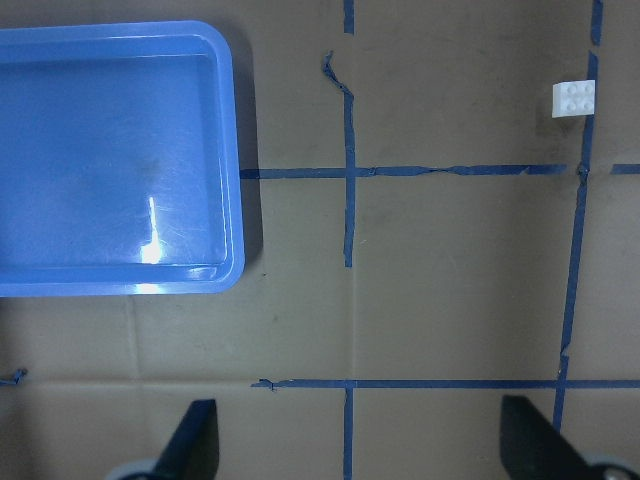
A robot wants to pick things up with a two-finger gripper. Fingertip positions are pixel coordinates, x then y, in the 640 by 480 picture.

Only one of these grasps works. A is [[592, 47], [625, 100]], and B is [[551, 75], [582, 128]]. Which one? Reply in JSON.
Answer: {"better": "B", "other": "misses"}

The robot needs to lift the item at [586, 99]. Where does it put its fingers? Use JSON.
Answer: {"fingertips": [[541, 102], [598, 97]]}

